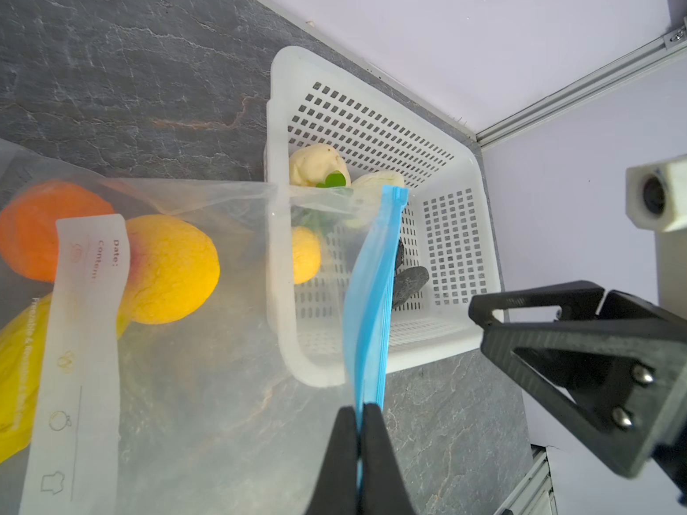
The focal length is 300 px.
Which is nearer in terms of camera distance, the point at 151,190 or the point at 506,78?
the point at 151,190

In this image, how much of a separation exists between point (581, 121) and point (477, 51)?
0.30 meters

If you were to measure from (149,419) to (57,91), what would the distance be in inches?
9.64

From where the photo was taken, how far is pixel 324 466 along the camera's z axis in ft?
0.23

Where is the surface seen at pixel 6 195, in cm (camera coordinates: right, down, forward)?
(-22.6, -3.9, 20.7)

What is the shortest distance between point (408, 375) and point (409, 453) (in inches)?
3.65

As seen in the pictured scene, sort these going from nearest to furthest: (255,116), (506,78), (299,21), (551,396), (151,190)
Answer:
(551,396)
(151,190)
(255,116)
(299,21)
(506,78)

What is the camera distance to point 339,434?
0.08 m

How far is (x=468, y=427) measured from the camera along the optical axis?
1.629 feet

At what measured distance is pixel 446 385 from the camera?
0.48m

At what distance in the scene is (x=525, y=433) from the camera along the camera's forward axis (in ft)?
2.05

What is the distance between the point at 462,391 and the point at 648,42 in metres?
0.69

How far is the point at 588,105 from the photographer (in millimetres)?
619

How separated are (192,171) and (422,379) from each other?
393 millimetres

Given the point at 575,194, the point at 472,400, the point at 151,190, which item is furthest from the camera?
the point at 575,194

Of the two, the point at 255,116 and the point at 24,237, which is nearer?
the point at 24,237

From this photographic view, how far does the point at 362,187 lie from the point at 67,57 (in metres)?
0.28

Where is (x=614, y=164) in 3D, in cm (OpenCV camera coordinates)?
(55.5, -17.8, 58.7)

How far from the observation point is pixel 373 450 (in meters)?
0.07

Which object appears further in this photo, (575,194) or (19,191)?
(575,194)

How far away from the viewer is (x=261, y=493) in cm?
27.4

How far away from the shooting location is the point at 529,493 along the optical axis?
23.18 inches

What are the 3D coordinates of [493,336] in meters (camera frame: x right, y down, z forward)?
(0.078, 0.038, 0.151)
